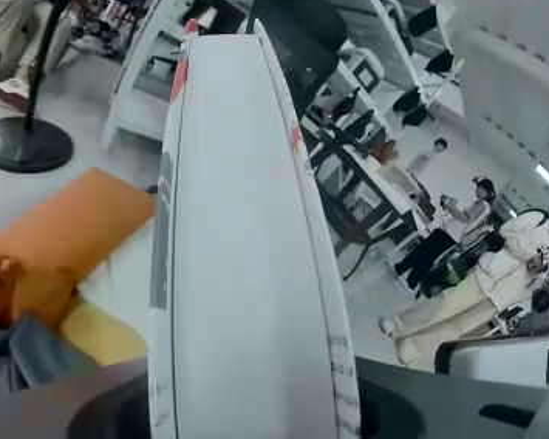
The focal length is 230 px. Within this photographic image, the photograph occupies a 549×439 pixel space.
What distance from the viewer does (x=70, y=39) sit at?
89.1 centimetres

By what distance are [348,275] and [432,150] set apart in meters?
4.49

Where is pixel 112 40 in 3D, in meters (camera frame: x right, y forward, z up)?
(-1.023, 1.119, 1.218)

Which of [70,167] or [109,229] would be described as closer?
[109,229]

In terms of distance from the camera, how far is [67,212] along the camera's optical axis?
1.007 ft

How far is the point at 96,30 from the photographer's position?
40.30 inches

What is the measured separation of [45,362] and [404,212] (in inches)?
45.15

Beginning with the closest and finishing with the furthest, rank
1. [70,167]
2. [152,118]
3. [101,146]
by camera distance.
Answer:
[70,167] < [101,146] < [152,118]

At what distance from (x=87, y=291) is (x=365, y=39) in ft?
7.04

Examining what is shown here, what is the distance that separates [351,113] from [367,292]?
134.7 centimetres

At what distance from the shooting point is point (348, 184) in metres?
1.72

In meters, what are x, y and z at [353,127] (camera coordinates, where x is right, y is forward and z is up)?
(0.571, 1.617, 0.655)

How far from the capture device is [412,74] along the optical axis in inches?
59.41

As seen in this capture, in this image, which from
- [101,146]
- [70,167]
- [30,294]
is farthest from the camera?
[101,146]

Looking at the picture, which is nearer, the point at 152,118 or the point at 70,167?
the point at 70,167

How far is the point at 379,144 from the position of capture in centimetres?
149.0

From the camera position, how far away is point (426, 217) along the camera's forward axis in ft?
9.53

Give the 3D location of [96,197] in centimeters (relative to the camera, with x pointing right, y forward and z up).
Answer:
(-32.7, 36.1, 4.6)

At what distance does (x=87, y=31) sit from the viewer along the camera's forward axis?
96.9 centimetres

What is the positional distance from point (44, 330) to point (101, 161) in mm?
958

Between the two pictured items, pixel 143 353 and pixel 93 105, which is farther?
pixel 93 105

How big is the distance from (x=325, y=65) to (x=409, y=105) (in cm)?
98.8

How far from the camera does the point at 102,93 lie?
1226 millimetres
